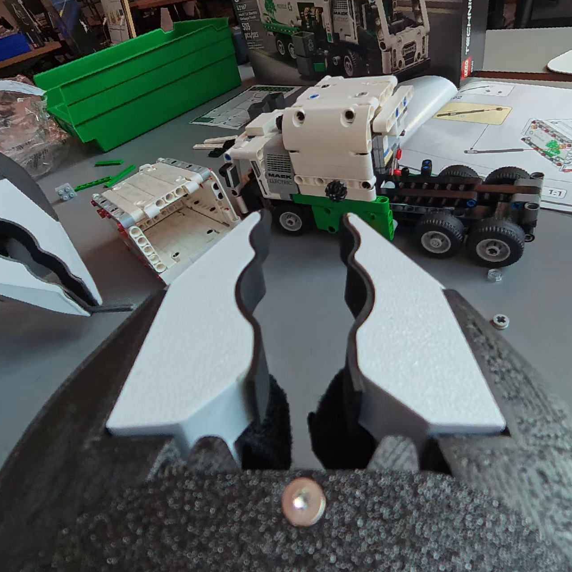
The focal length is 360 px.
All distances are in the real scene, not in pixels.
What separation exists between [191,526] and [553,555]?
0.046 metres

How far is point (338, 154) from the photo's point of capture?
20.5cm

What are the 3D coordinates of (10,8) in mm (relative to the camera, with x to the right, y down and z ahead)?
(-1783, -1815, 2299)

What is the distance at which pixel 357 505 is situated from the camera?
0.169 ft

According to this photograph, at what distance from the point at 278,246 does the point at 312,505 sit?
23.6 centimetres

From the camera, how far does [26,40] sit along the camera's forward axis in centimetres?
217.4

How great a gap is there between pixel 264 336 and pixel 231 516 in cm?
17.4

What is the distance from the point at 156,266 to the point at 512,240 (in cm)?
23.2

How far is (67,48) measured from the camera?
2.382 m

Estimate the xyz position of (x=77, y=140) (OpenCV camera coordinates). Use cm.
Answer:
(-35.9, -25.8, 62.9)

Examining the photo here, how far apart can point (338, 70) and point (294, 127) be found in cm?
34.1

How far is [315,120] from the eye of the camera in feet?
0.659

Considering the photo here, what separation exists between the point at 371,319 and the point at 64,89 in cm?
56.6

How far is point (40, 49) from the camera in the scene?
2.206 m

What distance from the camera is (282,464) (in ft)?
0.566

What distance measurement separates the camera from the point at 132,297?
289mm

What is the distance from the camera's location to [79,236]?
38.2 centimetres

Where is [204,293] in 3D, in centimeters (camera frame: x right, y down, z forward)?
(-2.0, 0.1, 9.4)
